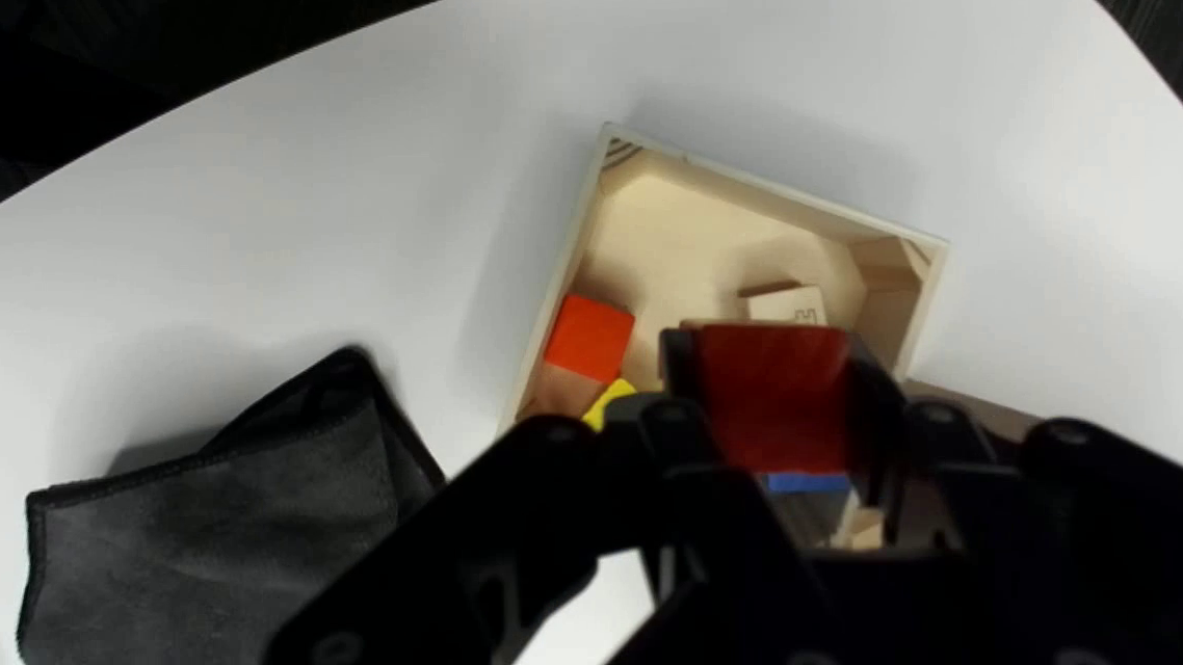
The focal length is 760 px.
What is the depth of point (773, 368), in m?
0.15
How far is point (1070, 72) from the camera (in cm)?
33.4
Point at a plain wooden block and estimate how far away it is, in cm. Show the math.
Pixel: (794, 304)
Edges: (745, 306), (823, 306)
Size in pixels = 823 - 745 = 78 px
Actual size: about 3.1 cm
Depth = focal length * actual size / size in pixels = 760 * 3.1 / 78 = 30.2 cm
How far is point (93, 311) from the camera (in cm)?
33.8
